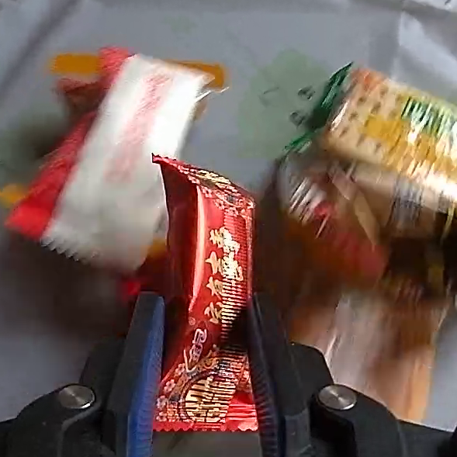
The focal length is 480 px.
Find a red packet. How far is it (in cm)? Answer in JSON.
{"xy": [204, 384], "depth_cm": 11.9}
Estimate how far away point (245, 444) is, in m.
0.157
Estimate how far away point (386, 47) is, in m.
0.236
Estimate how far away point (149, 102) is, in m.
0.175
